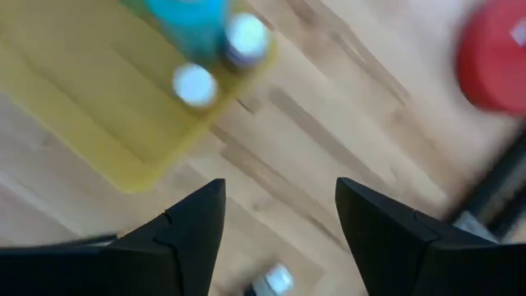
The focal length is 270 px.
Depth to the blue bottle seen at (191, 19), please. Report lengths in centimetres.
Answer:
15.1cm
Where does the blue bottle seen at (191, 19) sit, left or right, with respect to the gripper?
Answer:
Left
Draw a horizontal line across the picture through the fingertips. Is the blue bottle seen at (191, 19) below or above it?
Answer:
Above
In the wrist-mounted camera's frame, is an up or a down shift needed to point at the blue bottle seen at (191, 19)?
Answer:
Up
